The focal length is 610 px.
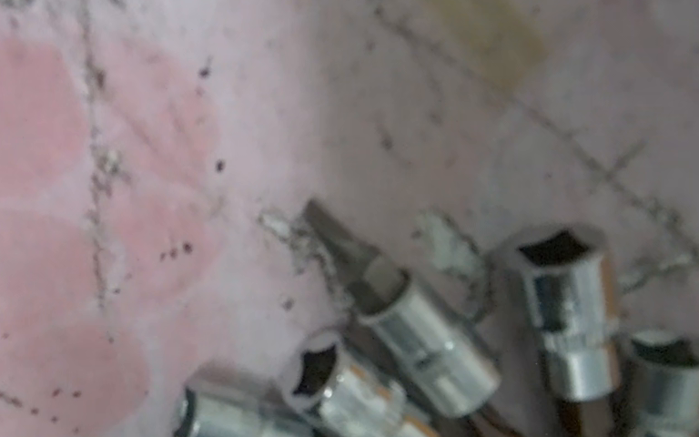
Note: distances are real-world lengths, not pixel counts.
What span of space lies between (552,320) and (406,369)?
0.063 feet

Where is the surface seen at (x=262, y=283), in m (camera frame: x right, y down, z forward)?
(-0.012, 0.008, 0.085)

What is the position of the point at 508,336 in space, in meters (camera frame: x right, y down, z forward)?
(0.021, 0.016, 0.098)

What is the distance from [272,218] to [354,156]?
0.013 metres

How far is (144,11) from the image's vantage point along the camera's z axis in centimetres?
7.3

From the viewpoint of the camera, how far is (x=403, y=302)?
0.082 metres

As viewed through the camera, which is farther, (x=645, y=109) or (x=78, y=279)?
(x=645, y=109)

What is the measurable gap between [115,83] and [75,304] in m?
0.028

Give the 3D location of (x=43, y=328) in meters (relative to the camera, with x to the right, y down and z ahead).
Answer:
(-0.041, 0.014, 0.076)

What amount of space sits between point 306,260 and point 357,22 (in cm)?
2.9

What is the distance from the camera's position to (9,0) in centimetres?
6.7

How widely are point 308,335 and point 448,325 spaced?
0.018 m

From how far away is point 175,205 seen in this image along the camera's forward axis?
79 millimetres

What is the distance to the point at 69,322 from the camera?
0.253 feet

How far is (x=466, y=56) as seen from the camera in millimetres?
87

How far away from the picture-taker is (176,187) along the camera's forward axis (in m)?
0.078

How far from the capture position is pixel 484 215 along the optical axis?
93mm

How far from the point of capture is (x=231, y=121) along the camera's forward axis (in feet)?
0.259
